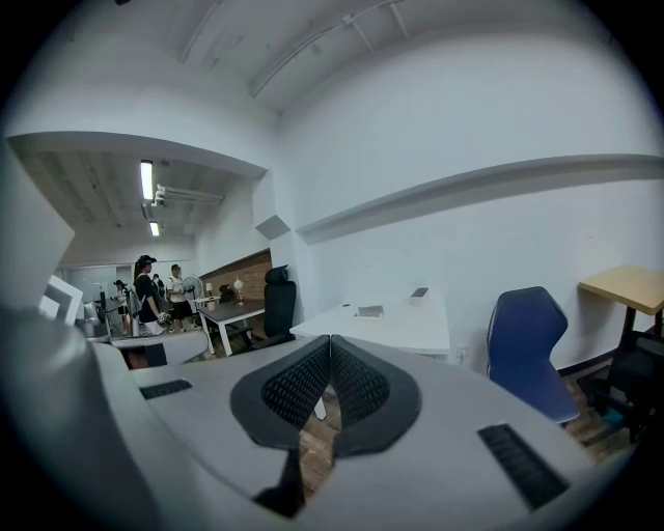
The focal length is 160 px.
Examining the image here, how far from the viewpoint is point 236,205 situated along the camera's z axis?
223.9cm

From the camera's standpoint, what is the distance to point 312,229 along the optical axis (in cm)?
147.4

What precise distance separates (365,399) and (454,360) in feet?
4.261

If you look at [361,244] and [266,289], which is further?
[266,289]

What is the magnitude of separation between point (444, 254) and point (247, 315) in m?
1.821

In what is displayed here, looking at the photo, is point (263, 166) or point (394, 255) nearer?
point (394, 255)

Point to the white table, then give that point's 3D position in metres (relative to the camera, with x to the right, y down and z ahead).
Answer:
(399,324), at (0.315, 0.295, 0.692)

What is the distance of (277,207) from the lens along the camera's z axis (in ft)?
4.243

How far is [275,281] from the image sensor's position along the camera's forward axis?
1.350 metres

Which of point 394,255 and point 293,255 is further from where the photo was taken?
point 293,255

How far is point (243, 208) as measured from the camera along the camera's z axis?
2084mm

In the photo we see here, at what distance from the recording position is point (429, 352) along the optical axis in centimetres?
45.0

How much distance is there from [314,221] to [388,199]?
0.600 metres

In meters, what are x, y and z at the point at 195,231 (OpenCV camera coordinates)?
(-4.581, -1.028, 4.117)

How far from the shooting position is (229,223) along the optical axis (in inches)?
94.03

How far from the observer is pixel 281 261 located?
1.487m

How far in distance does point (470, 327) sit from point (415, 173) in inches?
41.07

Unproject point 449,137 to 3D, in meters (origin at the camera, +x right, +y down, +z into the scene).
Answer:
(0.691, -0.753, 0.656)
